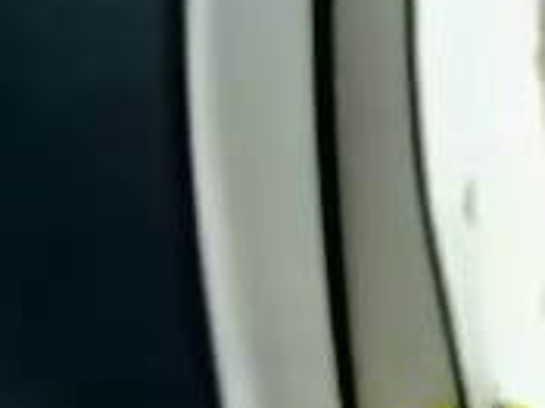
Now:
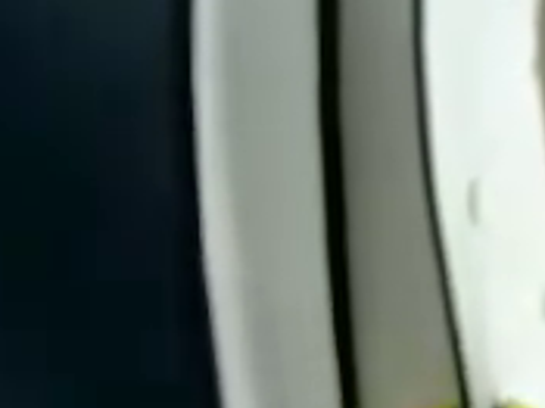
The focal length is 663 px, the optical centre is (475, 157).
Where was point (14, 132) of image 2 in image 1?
[12, 123]
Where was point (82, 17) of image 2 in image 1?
[82, 9]
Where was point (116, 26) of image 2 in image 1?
[116, 18]
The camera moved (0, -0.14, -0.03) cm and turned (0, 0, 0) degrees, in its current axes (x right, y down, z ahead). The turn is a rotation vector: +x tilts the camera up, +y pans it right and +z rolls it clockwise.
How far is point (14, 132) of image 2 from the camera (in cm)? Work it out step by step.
Same point in image 1: (12, 123)
Lens distortion: too large to triangulate
Depth ≈ 8.9 cm
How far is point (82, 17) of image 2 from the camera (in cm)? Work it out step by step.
Same point in image 1: (82, 9)
Lens distortion: too large to triangulate
Depth ≈ 9.9 cm
